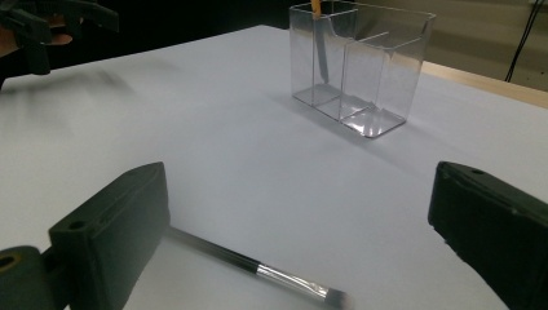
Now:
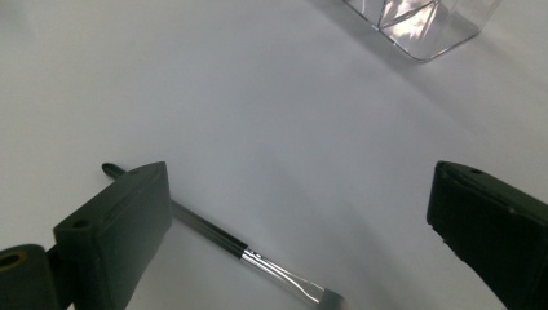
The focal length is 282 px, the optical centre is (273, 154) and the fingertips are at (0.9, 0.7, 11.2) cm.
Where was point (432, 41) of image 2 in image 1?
[375, 126]
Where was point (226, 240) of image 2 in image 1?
[238, 257]
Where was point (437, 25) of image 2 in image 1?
[376, 117]
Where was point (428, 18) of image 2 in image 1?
[370, 114]
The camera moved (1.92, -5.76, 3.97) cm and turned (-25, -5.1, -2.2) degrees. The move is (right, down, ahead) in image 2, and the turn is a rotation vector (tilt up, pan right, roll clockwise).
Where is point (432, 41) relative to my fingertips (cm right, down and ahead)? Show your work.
Match in image 1: (375, 126)
Lens distortion: small
Corrected for the turn = (375, 126) rotated by (25, 5.1, 2.2) degrees = (428, -12)
Parallax in y = -12 - 41 = -53 px
Pixels from centre = -12 - 154 = -166 px
Depth = (focal length * move down - pixels from centre * move ahead) / parallax = (282 * (-5.76) - (-166) * 3.97) / (-53) = (-1624.32 - (-659.02)) / (-53) = -965.3 / (-53) = 18.2 cm
Right of the camera = (x - centre x) * depth / focal length = (432 - 273) * 18.2 / 282 = 10.3 cm
Down from the camera = (y - centre y) * depth / focal length = (41 - 154) * 18.2 / 282 = -7.3 cm
From the fingertips = (right, down, depth) - fingertips = (10.3, -7.3, 18.2) - (0.9, 0.7, 11.2) = (9.4, -8.0, 7.0) cm
Would closing now pinch that exact spot? no
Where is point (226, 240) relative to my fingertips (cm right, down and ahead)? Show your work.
Match in image 1: (238, 257)
Lens distortion: small
Corrected for the turn = (238, 257) rotated by (25, 5.1, 2.2) degrees = (264, 129)
Parallax in y = 129 - 240 = -111 px
Pixels from centre = 129 - 154 = -25 px
Depth = (focal length * move down - pixels from centre * move ahead) / parallax = (282 * (-5.76) - (-25) * 3.97) / (-111) = (-1624.32 - (-99.25)) / (-111) = -1525.07 / (-111) = 13.7 cm
Right of the camera = (x - centre x) * depth / focal length = (226 - 273) * 13.7 / 282 = -2.3 cm
Down from the camera = (y - centre y) * depth / focal length = (240 - 154) * 13.7 / 282 = 4.2 cm
From the fingertips = (right, down, depth) - fingertips = (-2.3, 4.2, 13.7) - (0.9, 0.7, 11.2) = (-3.2, 3.5, 2.5) cm
Would closing now pinch that exact spot? no
